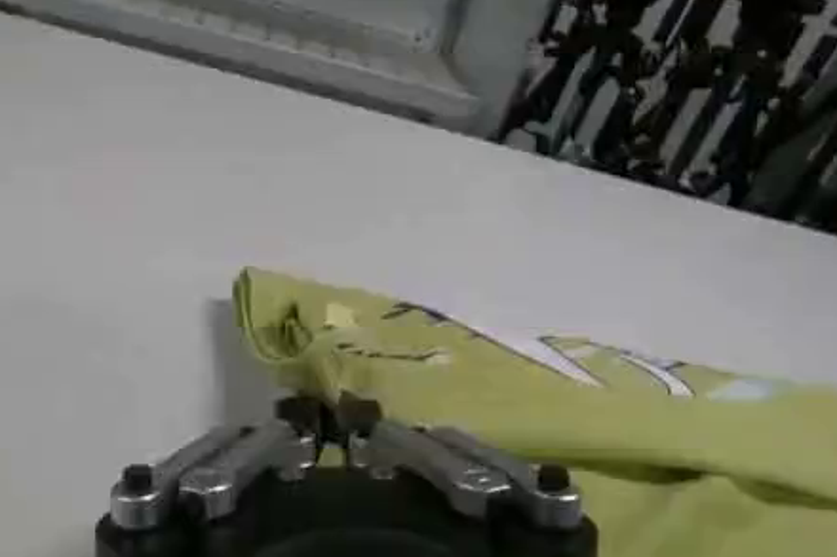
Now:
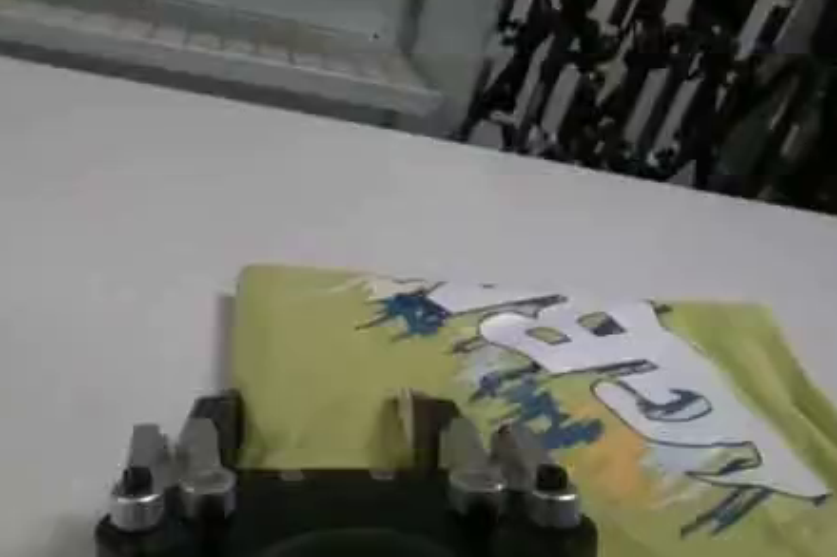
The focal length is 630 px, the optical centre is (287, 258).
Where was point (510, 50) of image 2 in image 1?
[551, 61]
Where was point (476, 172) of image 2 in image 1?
[510, 172]
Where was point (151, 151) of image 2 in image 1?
[202, 127]
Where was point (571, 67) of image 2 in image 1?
[611, 82]
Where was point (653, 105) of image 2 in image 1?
[691, 126]
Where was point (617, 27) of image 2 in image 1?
[661, 45]
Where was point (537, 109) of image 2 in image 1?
[573, 122]
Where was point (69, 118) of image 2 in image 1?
[127, 91]
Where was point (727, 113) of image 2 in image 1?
[766, 139]
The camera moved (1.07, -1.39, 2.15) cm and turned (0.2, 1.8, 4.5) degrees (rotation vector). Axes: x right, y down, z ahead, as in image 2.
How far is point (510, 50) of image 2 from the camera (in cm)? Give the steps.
Match in image 1: (551, 61)
Lens distortion: small
Without the rotation = (551, 61) rotated by (-0.2, -1.8, -4.5) degrees = (512, 47)
Shift in y = 47 - 50 = -3 px, too small to triangulate
Depth by eye ≈ 127.2 cm
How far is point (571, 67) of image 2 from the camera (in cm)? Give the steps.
Match in image 1: (611, 82)
Lens distortion: small
Without the rotation = (611, 82) rotated by (-0.2, -1.8, -4.5) degrees = (572, 63)
Shift in y = 63 - 67 = -4 px, too small to triangulate
Depth by eye ≈ 109.8 cm
